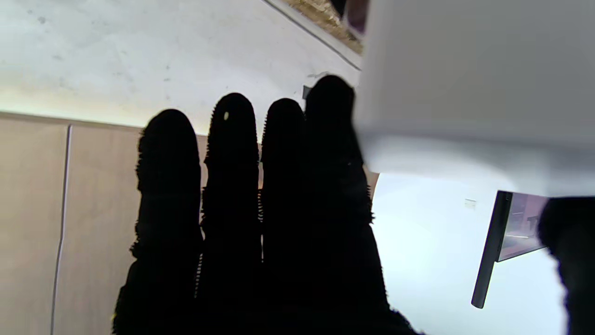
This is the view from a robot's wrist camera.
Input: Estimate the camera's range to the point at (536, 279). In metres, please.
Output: 1.096 metres
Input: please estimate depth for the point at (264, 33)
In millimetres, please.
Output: 544 millimetres
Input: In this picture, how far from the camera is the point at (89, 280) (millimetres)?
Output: 373 millimetres
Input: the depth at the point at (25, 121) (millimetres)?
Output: 291 millimetres
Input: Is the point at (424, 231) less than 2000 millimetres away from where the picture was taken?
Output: Yes
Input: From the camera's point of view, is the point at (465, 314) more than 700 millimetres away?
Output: Yes
